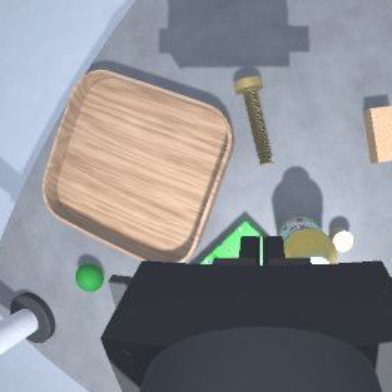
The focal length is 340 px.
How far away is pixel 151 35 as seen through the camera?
471 mm

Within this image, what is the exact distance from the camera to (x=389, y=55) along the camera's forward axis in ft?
1.317

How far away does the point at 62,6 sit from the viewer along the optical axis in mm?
1159

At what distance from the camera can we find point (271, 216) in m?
0.455

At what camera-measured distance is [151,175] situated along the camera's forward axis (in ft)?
1.581

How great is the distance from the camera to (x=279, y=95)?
440 millimetres

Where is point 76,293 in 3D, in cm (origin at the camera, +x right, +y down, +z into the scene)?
(-19.6, 16.1, 52.8)

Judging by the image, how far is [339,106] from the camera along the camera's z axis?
16.70 inches

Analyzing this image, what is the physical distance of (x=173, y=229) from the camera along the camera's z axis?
48.1 centimetres

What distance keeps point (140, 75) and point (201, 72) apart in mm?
92

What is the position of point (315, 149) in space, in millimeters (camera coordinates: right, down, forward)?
(159, -61, 436)

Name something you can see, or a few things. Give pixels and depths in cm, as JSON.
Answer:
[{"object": "bolt", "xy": [254, 114], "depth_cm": 42.4}, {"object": "bottle", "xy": [308, 241], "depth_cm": 32.6}, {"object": "box", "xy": [382, 134], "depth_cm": 38.2}, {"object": "ball", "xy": [89, 278], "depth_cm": 47.6}, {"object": "cylinder", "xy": [340, 238], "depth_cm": 40.5}, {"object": "tray", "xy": [137, 166], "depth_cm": 48.6}]
